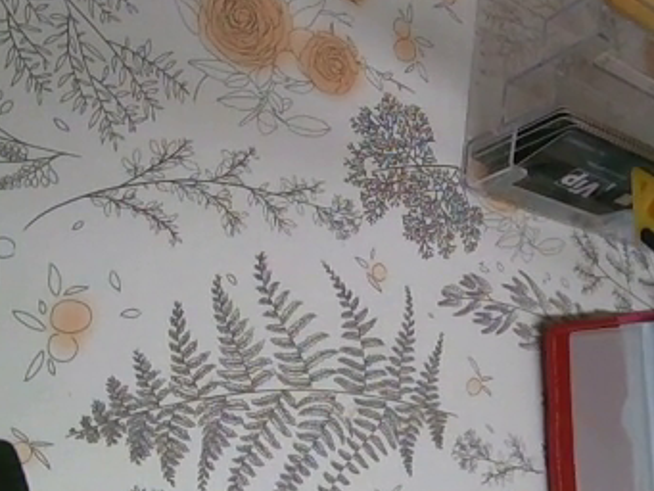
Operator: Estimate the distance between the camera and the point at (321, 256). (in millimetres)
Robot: 302 mm
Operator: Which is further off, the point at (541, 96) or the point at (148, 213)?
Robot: The point at (541, 96)
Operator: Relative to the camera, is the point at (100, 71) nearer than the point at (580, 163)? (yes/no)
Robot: Yes
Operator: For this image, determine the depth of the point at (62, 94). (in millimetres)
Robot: 251 mm
